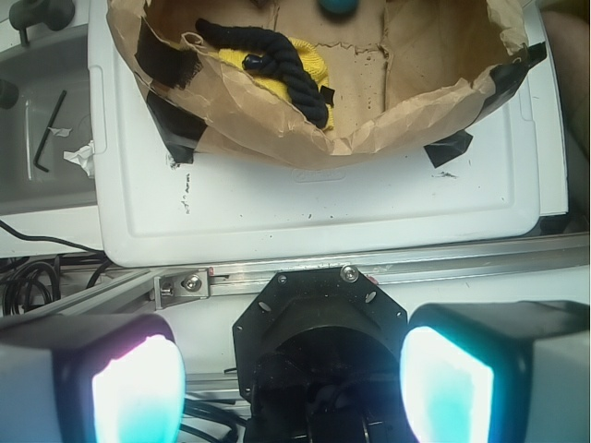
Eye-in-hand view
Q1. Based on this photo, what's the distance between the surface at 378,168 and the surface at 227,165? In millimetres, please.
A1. 138 mm.

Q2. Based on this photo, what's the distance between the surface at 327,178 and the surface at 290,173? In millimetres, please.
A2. 34 mm.

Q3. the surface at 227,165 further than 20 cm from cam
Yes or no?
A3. Yes.

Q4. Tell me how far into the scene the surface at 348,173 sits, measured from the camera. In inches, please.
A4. 10.9 in.

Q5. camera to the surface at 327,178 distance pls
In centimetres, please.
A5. 27.8 cm.

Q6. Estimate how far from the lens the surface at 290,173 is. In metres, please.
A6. 0.280 m.

